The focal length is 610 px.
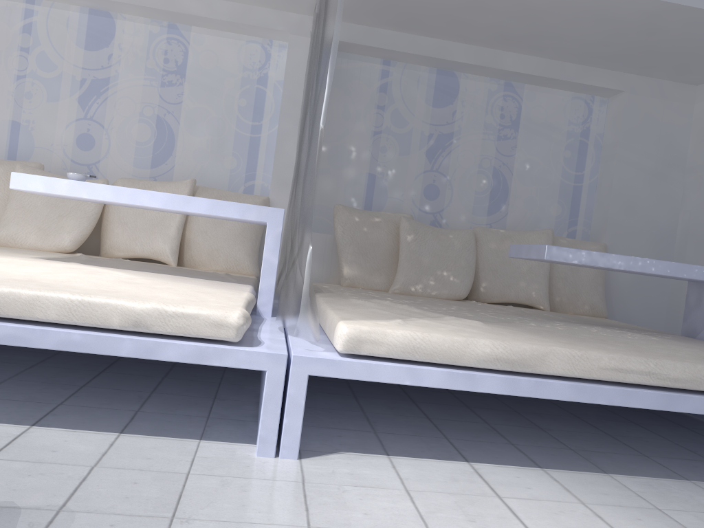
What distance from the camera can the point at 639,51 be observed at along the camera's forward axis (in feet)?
11.8

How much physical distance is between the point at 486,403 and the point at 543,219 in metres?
1.80

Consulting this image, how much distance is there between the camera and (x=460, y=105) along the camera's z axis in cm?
405

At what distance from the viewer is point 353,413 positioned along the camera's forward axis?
7.62 ft

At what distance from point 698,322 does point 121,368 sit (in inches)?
110

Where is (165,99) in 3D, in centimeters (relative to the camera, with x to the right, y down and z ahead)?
(-116, -103, 380)

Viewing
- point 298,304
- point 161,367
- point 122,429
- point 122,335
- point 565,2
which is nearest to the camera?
point 122,335

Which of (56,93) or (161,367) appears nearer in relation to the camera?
(161,367)

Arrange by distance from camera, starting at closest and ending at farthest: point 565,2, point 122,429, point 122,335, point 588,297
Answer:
point 122,335, point 122,429, point 565,2, point 588,297

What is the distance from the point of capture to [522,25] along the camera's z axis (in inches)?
135

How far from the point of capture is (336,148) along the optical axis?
13.0 ft

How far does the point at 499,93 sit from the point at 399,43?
0.79 m

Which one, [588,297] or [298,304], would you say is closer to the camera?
[298,304]

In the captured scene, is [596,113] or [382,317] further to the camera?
[596,113]

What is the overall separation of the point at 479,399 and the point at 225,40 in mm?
2660

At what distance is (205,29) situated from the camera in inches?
150

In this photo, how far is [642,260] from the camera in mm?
2727

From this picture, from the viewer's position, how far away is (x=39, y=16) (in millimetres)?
3682

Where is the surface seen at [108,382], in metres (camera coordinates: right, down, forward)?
(-0.92, 0.45, 2.32)

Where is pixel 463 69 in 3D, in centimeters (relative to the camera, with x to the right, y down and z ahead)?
(73, -127, 398)

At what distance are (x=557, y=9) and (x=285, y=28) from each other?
5.11 ft

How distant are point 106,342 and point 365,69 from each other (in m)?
2.83

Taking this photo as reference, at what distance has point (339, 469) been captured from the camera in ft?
5.61
